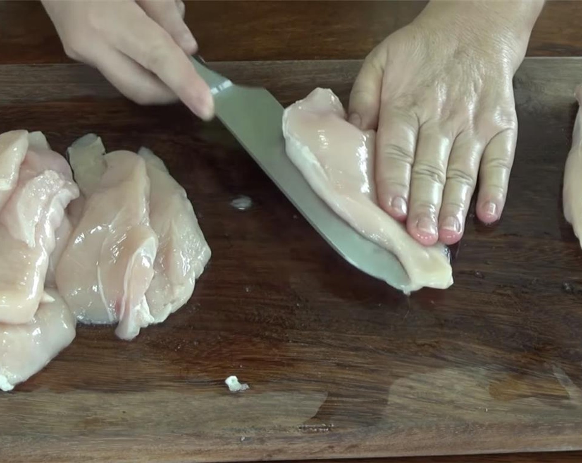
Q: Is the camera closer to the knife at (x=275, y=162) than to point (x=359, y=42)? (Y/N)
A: Y
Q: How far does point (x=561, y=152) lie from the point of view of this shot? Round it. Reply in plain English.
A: The estimated depth of point (x=561, y=152) from the camera is 74 centimetres.
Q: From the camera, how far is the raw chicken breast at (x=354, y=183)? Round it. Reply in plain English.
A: In camera coordinates, the raw chicken breast at (x=354, y=183) has a depth of 68 centimetres.
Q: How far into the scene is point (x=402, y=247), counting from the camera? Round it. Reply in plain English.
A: The camera sees point (x=402, y=247) at a depth of 66 centimetres.
